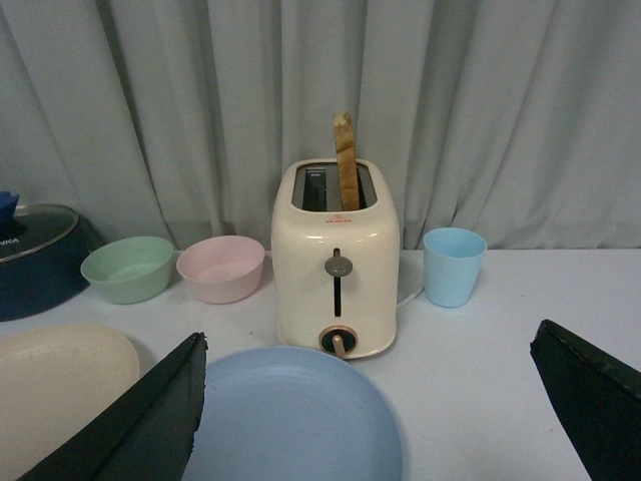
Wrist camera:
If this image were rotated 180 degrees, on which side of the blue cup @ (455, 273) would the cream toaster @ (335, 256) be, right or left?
Right
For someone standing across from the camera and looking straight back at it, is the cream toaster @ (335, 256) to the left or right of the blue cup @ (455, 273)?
Right
